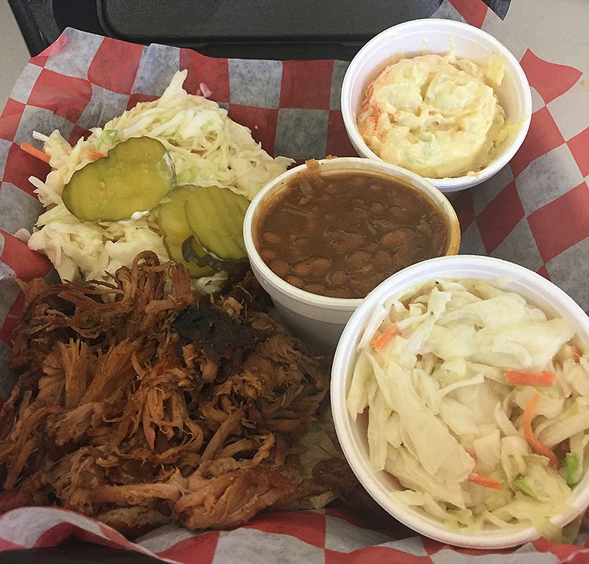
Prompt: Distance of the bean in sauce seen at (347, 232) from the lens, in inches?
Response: The depth is 13.8 in.

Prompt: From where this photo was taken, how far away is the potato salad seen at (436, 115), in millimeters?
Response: It's 391 mm away.

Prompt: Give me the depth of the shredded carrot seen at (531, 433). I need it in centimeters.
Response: About 29.2 cm from the camera.

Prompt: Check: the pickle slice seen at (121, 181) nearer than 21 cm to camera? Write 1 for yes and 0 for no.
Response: 0

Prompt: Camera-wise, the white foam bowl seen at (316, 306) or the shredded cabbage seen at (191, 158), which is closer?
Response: Looks like the white foam bowl.

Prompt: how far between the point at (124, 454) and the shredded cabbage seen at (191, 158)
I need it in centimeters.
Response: About 15.1 cm.

